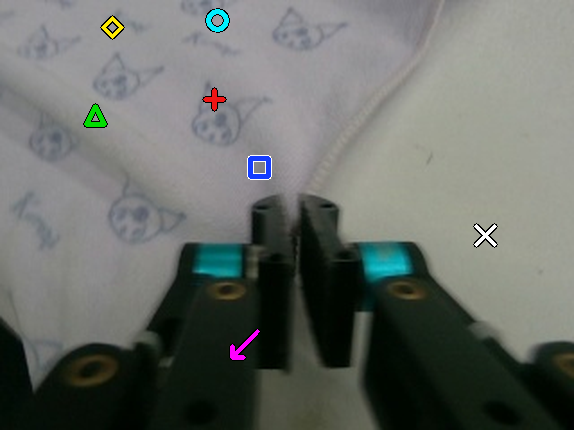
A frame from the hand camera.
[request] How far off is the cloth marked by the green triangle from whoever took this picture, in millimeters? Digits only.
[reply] 136
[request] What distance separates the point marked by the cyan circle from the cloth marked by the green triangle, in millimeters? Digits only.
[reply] 71
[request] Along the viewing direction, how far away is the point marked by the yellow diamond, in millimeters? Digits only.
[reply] 168
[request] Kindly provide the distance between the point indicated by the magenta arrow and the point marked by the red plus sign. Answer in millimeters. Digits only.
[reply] 108
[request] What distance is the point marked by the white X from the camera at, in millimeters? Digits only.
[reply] 118
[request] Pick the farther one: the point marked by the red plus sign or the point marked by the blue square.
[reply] point marked by the red plus sign
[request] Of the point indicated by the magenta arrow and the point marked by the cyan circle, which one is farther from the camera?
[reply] point marked by the cyan circle
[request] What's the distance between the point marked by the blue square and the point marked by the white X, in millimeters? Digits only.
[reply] 69
